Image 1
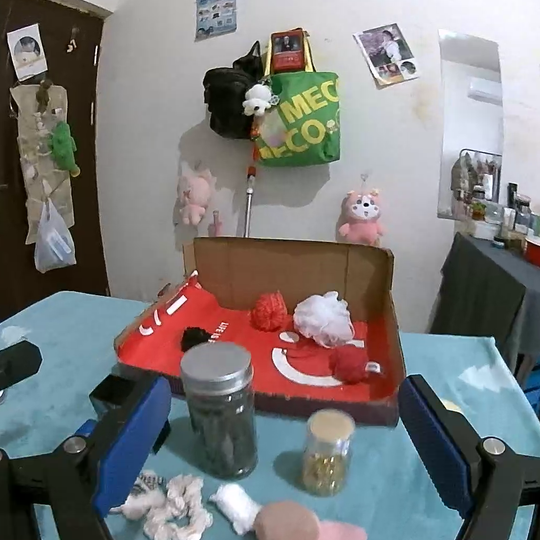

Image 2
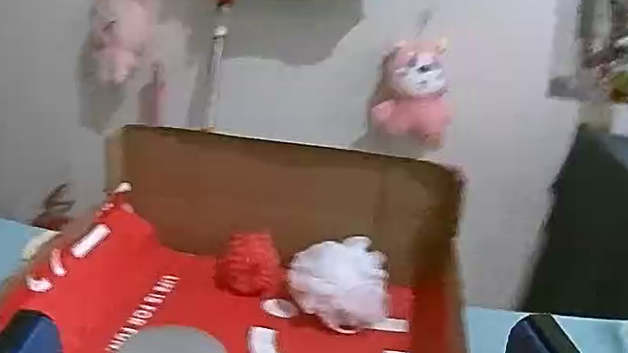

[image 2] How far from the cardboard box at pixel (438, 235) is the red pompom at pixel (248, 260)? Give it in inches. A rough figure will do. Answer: 8 inches
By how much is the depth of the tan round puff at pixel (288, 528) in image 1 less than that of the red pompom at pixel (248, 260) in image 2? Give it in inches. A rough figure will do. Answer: 13 inches
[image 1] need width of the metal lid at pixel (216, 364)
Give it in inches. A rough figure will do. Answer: 2 inches
